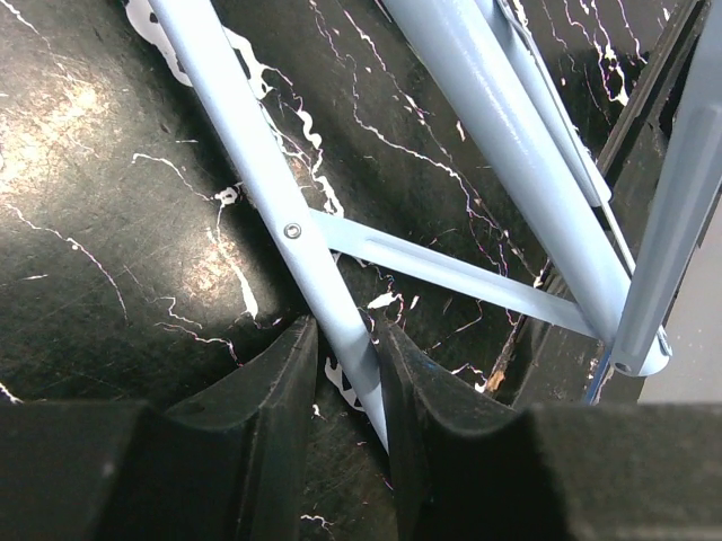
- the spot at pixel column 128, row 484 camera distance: 0.03 m
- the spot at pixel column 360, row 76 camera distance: 0.16 m
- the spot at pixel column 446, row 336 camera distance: 0.19 m
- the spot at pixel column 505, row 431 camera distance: 0.04 m
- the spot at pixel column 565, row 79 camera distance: 0.23 m
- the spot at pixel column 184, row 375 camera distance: 0.13 m
